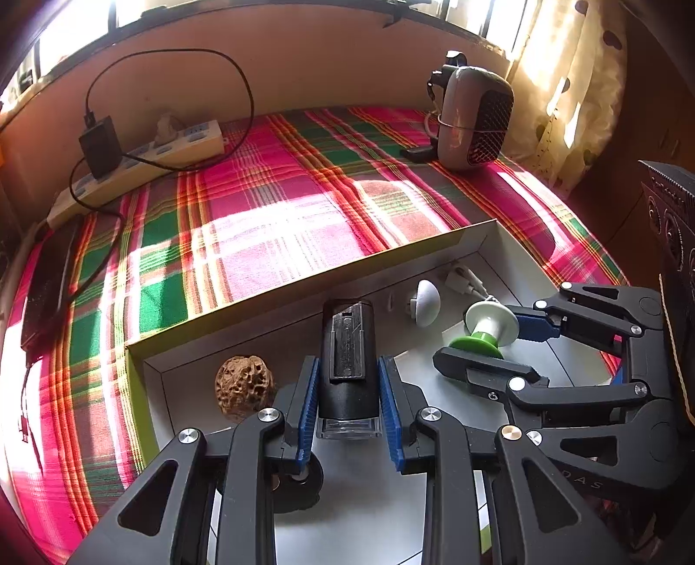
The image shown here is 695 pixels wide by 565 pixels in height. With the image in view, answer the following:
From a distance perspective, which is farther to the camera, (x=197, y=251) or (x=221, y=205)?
(x=221, y=205)

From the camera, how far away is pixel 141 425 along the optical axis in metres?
0.077

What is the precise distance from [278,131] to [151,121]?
201mm

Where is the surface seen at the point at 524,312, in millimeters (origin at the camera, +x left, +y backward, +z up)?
(-97, -124, -9)

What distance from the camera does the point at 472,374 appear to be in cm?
11.3

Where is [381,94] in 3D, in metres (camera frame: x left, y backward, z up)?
(-0.062, -0.391, 0.372)

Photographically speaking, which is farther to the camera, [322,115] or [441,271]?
[322,115]

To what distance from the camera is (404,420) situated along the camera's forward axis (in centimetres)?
7.6

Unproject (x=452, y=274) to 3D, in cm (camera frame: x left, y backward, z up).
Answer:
(-6.9, -16.7, 1.4)

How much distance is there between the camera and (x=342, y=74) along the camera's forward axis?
0.333m

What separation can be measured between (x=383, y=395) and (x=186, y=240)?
0.582 ft

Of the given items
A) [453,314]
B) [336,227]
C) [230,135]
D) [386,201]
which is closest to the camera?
[453,314]

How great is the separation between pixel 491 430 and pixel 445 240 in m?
0.117

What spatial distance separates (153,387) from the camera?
0.103 metres

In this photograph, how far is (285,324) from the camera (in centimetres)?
14.2

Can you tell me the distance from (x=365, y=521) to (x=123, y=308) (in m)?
0.195

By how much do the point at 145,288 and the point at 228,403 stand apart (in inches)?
4.58

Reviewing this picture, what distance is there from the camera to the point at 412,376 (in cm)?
13.7

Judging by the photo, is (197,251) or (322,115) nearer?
(197,251)

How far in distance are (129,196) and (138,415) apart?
25.7cm

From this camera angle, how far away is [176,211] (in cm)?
19.2

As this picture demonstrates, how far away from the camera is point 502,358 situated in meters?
0.114

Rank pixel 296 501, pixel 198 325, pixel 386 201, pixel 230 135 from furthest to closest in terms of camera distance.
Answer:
pixel 230 135 → pixel 386 201 → pixel 198 325 → pixel 296 501
